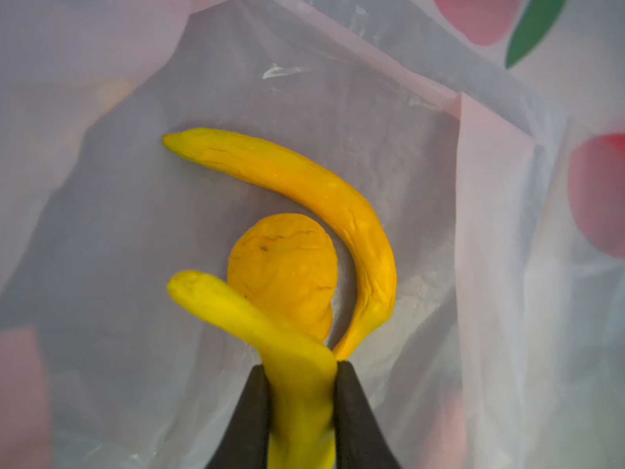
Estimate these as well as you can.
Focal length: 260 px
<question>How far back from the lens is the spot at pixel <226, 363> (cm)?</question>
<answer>17.9 cm</answer>
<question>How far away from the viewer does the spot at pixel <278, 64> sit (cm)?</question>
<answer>18.6 cm</answer>
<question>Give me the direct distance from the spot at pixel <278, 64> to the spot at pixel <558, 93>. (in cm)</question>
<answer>23.1 cm</answer>
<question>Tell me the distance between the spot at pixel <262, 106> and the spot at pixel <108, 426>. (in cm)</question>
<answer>22.5 cm</answer>
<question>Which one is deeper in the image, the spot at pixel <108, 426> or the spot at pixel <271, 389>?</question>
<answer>the spot at pixel <108, 426></answer>
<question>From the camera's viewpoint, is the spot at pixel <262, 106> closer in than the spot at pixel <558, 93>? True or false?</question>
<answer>true</answer>
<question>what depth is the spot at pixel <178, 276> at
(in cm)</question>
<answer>8.6 cm</answer>
